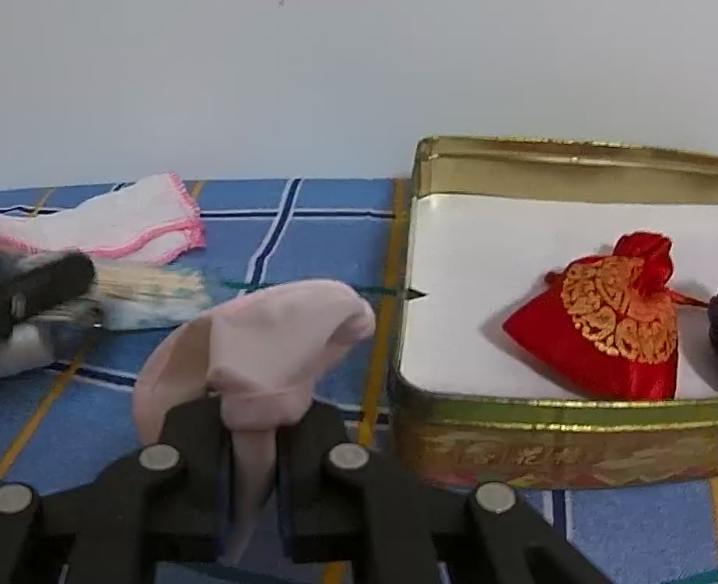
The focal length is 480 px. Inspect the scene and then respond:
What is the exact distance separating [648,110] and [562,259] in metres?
0.152

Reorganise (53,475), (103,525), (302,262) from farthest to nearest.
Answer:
(302,262)
(53,475)
(103,525)

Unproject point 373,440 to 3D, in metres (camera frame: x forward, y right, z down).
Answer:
(0.190, 0.008, 0.061)

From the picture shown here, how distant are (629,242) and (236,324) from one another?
21.9cm

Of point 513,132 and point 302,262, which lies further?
point 513,132

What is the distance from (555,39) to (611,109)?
0.218 ft

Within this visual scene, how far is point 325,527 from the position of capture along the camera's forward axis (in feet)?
0.237

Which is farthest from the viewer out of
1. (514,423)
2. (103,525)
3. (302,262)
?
(302,262)

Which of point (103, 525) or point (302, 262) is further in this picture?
point (302, 262)

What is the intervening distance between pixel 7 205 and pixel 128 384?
0.303m

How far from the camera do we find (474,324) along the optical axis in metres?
0.224

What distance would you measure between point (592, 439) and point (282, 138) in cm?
28.9

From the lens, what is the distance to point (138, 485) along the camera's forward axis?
6.9 cm

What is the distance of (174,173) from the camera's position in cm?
36.3

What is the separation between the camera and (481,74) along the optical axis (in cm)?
29.0

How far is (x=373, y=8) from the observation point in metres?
0.269

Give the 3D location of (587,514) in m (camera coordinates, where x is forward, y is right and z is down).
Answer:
(0.154, 0.092, 0.085)

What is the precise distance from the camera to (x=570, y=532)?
0.149m

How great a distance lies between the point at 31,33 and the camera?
0.283 metres

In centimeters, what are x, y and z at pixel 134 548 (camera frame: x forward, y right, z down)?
(5.5, -2.9, 3.8)

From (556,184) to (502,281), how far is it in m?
0.093

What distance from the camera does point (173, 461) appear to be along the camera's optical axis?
0.076 m

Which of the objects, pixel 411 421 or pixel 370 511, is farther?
pixel 411 421
